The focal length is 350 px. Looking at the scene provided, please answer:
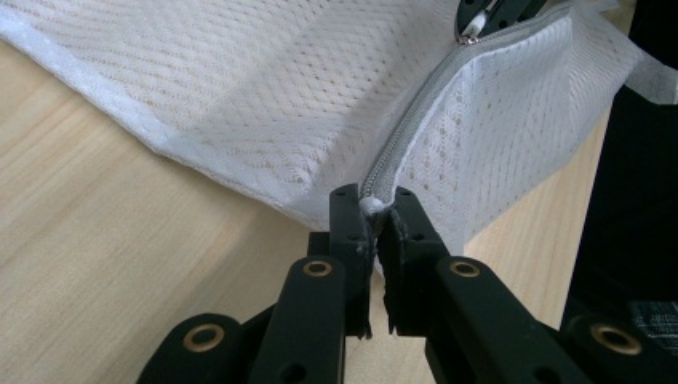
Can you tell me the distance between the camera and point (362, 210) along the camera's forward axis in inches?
3.43

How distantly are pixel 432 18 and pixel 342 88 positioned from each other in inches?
2.93

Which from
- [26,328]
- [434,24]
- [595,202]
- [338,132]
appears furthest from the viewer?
[595,202]

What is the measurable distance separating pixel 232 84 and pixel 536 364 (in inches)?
6.08

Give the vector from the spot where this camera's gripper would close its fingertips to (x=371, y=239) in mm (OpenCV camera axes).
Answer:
(-1, 5, -22)

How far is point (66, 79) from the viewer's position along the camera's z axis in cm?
14.1

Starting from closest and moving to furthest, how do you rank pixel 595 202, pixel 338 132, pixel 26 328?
pixel 26 328
pixel 338 132
pixel 595 202

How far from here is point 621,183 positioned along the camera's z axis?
0.30 metres

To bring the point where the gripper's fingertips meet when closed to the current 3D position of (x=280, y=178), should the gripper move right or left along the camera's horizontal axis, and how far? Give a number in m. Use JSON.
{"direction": "left", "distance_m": 0.033}

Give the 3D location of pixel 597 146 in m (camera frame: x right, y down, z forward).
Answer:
(0.160, -0.029, 0.214)

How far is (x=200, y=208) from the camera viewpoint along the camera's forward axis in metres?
0.14

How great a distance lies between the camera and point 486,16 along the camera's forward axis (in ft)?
0.38

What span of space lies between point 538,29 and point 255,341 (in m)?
0.14

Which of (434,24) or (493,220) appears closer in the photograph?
(493,220)

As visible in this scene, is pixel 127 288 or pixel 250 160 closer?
pixel 127 288

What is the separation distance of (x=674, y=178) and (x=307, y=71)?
34.0 centimetres

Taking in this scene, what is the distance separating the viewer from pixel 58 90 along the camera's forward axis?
0.456 ft

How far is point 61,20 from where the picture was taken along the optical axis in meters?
0.15

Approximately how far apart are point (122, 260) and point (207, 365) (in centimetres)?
9.2

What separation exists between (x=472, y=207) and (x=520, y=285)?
0.04 m

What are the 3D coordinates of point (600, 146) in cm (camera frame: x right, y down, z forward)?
(16.3, -2.9, 21.5)

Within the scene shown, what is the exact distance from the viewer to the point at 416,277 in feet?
0.24

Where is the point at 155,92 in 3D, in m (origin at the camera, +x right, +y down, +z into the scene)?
(-0.079, -0.043, 0.148)

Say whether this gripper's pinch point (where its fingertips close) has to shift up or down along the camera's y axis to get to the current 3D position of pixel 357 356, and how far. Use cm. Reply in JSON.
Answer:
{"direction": "down", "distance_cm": 5.5}

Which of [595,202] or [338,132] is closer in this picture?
[338,132]

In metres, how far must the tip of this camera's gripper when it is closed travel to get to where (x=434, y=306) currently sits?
0.05

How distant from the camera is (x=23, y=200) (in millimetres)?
121
